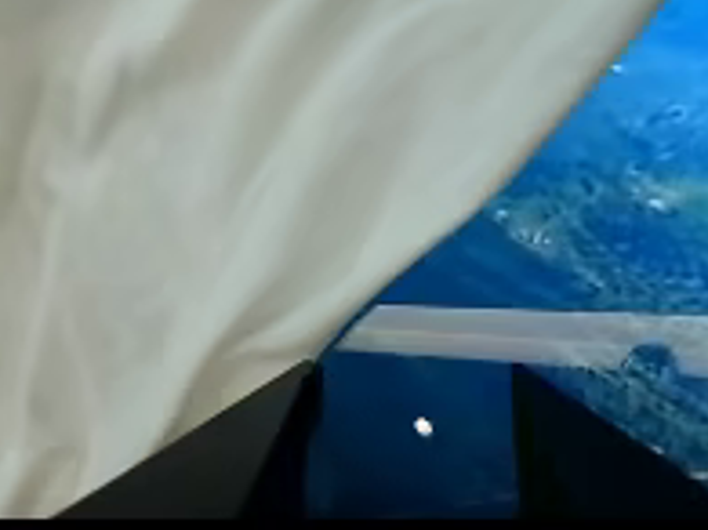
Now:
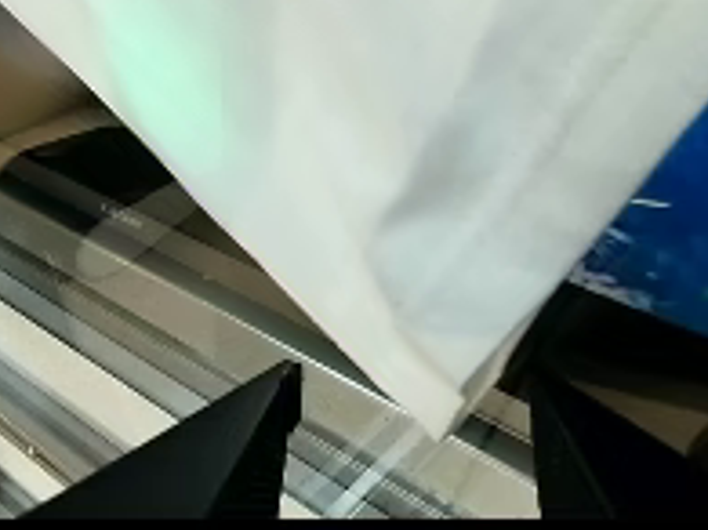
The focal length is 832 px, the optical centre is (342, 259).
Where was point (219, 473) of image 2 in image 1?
on the gripper
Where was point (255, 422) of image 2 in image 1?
on the gripper
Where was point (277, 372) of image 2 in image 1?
on the gripper
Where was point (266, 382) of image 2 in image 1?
on the gripper
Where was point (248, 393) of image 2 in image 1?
on the gripper
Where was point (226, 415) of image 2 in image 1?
on the gripper
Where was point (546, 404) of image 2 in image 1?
on the gripper
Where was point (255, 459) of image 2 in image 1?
on the gripper
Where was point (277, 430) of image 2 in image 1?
on the gripper
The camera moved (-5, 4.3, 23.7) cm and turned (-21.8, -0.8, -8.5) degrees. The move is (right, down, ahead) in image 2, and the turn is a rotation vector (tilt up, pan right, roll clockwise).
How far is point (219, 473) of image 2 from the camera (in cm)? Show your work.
In image 1: it moves with the camera, so can't triangulate
Depth by eye: about 11.8 cm
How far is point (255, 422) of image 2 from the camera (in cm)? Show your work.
In image 1: it moves with the camera, so can't triangulate
Depth by eye: about 13.3 cm
